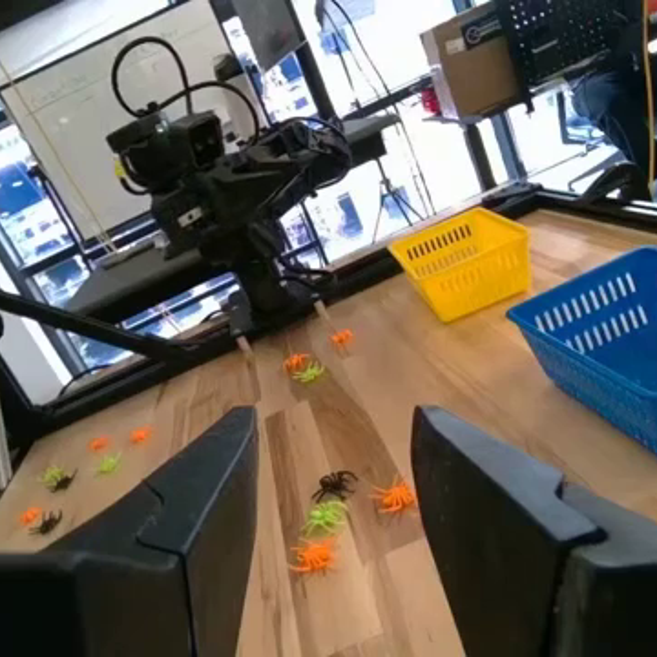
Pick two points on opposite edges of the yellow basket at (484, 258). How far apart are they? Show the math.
Real size ≈ 10.8 cm
Edges: (413, 286), (525, 237)
Size in pixels = √((525 − 413)² + (286 − 237)²) = 122 px
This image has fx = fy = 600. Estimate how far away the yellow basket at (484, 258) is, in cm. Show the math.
Distance = focal length × real size / size in pixels = 600 × 10.8 / 122 = 53.1 cm
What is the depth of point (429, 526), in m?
0.10
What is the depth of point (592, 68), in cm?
231.1
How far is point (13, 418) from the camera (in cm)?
76.6
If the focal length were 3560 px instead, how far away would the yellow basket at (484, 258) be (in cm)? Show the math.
Distance = focal length × real size / size in pixels = 3560 × 10.8 / 122 = 315.1 cm
